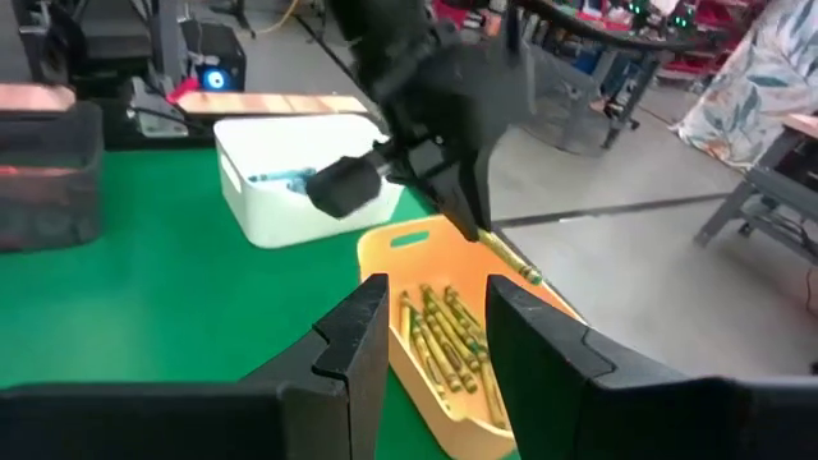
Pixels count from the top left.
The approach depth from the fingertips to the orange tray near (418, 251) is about 0.28 m.
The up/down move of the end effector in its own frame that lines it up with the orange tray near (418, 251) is 0.11 m down.
